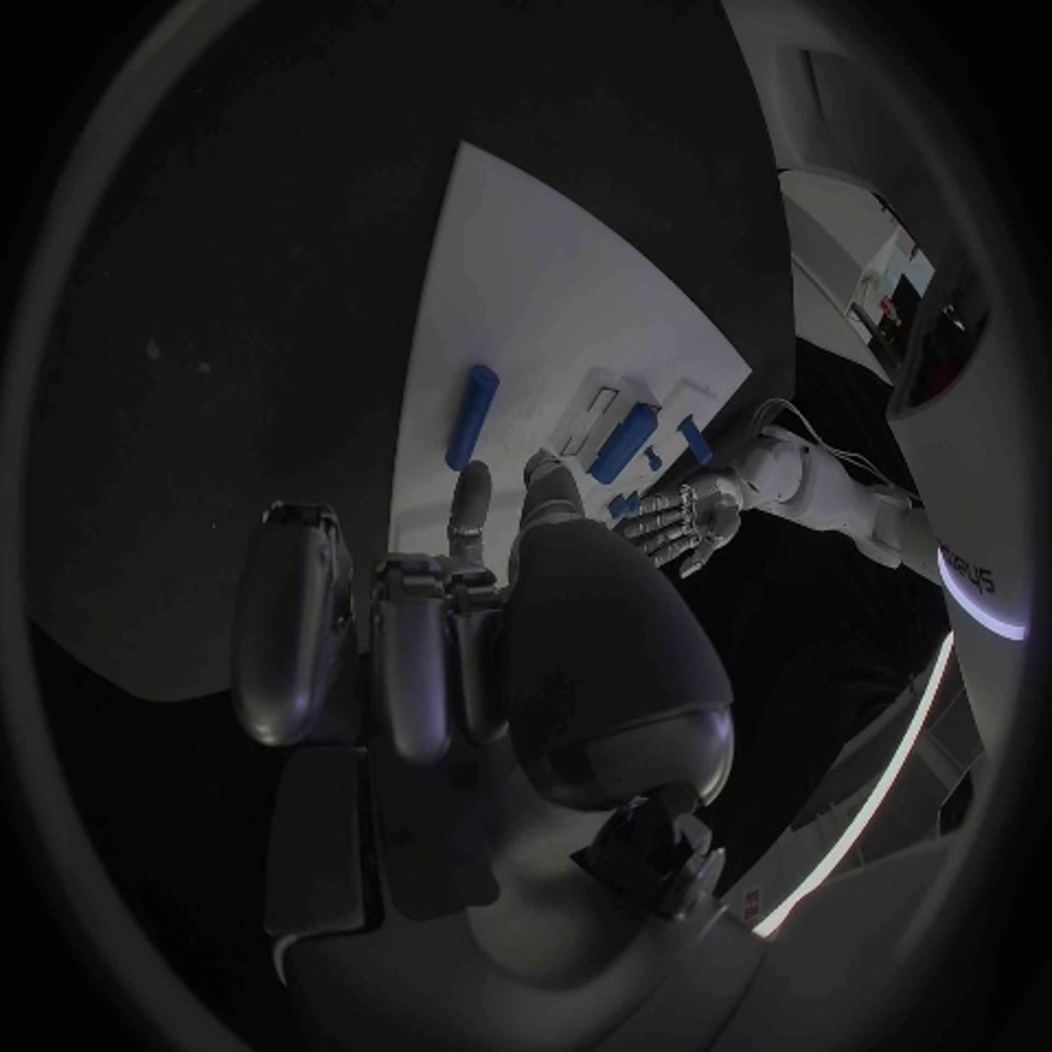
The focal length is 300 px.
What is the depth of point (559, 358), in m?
0.145
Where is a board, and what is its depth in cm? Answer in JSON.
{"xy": [527, 264], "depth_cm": 9.9}
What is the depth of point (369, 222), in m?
0.068
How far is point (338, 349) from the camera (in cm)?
9.6
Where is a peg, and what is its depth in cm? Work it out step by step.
Pixel: (472, 415)
Endpoints: (453, 470), (487, 366)
Span in pixels = sqrt((487 - 453)^2 + (470 - 366)^2) = 109 px
True span ≈ 4.9 cm
Distance from the camera = focal length * true span / span in pixels = 300 * 4.9 / 109 = 13.5 cm
